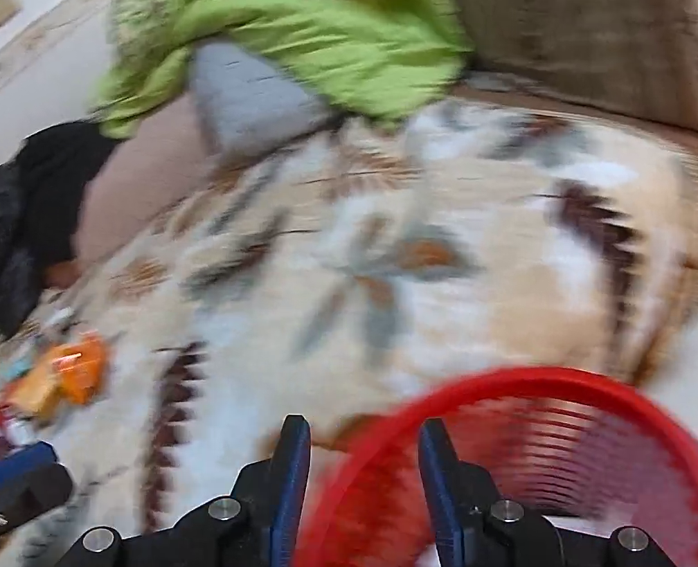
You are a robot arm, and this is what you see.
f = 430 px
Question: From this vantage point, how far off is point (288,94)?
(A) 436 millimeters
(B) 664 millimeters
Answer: B

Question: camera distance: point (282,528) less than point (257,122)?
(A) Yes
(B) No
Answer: A

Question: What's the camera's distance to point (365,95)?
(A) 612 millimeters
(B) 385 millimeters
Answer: A

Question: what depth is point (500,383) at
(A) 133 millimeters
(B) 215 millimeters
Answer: B

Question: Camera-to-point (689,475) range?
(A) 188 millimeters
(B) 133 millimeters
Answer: B

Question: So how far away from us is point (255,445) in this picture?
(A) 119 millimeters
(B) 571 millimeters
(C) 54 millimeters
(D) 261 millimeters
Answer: D

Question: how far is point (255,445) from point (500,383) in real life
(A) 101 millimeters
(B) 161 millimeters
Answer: B

